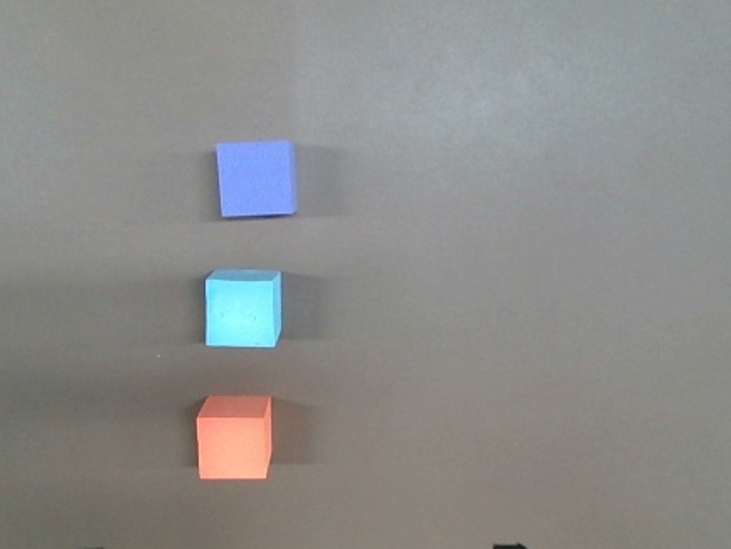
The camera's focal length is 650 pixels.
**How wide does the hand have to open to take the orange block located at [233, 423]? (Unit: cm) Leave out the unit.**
6.6

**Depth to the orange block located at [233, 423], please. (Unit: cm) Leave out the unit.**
59.0

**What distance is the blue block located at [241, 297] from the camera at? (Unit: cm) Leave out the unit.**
55.4

